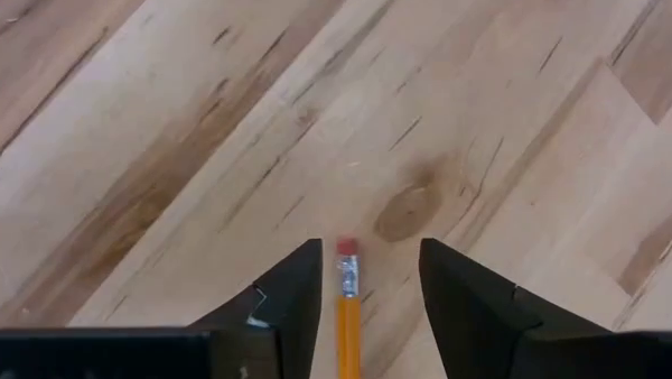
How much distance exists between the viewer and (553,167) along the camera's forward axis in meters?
0.145

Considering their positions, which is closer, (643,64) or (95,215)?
(95,215)

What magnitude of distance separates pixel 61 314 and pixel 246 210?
66mm

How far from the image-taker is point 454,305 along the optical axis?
0.079 metres

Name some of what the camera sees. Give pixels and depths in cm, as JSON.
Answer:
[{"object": "pencil", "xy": [348, 315], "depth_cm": 12.7}]

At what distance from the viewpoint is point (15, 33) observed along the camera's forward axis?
10.6cm

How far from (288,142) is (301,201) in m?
0.020

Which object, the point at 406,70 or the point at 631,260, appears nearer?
the point at 406,70

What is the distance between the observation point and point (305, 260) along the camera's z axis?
0.284 ft

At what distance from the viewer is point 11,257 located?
110mm

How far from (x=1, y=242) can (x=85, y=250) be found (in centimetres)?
2.2

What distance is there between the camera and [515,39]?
13.8 centimetres

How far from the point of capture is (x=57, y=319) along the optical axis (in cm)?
11.4

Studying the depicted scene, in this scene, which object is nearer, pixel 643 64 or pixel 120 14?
pixel 120 14

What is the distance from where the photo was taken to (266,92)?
12.1 cm

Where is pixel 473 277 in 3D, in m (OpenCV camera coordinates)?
(0.029, 0.019, 0.076)

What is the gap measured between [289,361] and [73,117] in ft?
0.326

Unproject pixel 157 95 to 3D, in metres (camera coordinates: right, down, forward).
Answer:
(-0.056, -0.029, 0.115)
